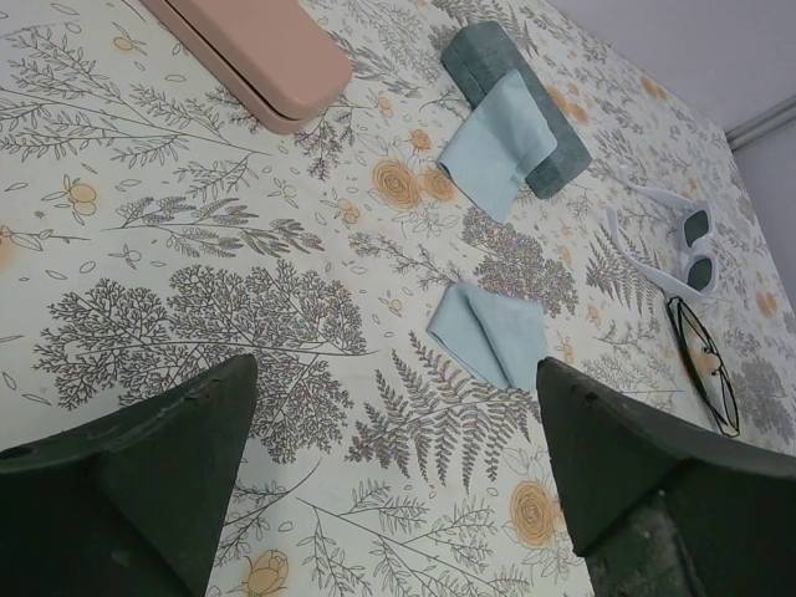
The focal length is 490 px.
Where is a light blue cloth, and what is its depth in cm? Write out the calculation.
Pixel: (504, 139)
Endpoints: (470, 116), (534, 168)
Apparent size = sqrt((534 - 470)**2 + (168 - 116)**2) = 82 px
Physical size ~ 7.1 cm
Depth = focal length * physical size / apparent size = 490 * 7.1 / 82 = 42.4 cm
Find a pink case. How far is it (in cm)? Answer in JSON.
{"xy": [261, 46], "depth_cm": 27.5}
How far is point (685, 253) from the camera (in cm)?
56.7
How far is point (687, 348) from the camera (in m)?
0.484
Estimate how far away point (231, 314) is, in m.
0.245
